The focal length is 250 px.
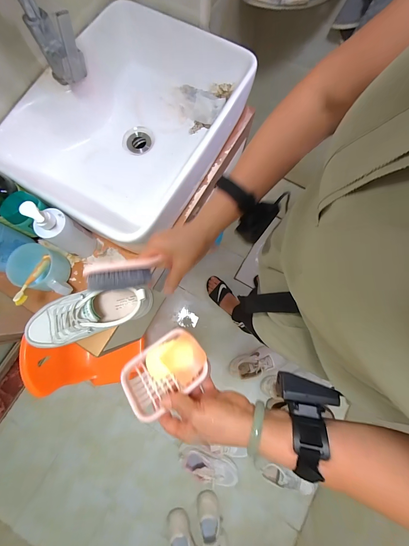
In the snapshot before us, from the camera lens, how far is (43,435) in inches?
42.22

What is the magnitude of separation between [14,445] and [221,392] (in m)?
1.158

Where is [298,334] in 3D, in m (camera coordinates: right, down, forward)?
(0.133, 0.084, 0.375)

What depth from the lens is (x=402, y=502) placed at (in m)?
0.261

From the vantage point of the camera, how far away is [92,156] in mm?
548

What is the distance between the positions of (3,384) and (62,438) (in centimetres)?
36.7

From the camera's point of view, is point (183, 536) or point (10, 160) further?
point (183, 536)

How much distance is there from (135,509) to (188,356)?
1.126 meters

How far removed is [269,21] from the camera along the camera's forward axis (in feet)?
2.263

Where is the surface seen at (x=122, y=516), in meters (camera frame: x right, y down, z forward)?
(-0.341, 0.976, 1.084)

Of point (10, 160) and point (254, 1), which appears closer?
point (10, 160)

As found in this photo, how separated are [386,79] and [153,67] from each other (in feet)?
2.073

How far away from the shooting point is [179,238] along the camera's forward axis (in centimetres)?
34.9

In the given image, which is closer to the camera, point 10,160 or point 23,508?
point 10,160

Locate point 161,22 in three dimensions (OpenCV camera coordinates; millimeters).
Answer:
(-100, -576, 506)

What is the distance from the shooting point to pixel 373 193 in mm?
192

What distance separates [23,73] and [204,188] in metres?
0.418

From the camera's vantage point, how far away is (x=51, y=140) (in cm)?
48.3

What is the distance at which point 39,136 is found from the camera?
0.463 meters

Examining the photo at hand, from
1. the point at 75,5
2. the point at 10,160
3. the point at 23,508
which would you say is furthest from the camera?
the point at 23,508

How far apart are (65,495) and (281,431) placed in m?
1.221

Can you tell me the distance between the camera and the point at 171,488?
113.0cm

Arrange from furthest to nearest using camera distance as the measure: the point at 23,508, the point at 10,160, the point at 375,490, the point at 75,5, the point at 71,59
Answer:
the point at 23,508
the point at 75,5
the point at 10,160
the point at 71,59
the point at 375,490
